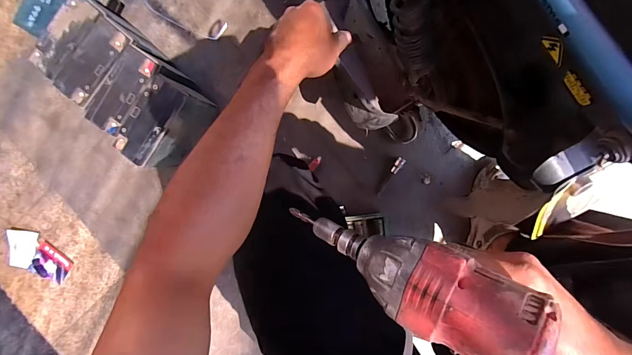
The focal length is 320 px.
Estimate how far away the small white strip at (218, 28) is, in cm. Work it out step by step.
Endpoints: (224, 20), (211, 40)
Actual size ≈ 5.6 cm
Size in the image = √((224 - 211)² + (40 - 20)²) = 24 px
Depth = focal length × actual size / size in the image = 320 × 5.6 / 24 = 74.7 cm
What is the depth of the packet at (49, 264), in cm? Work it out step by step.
Endpoints: (35, 251), (70, 271)
Actual size ≈ 10.6 cm
Size in the image = √((70 - 35)² + (271 - 251)²) = 40 px
Depth = focal length × actual size / size in the image = 320 × 10.6 / 40 = 84.8 cm
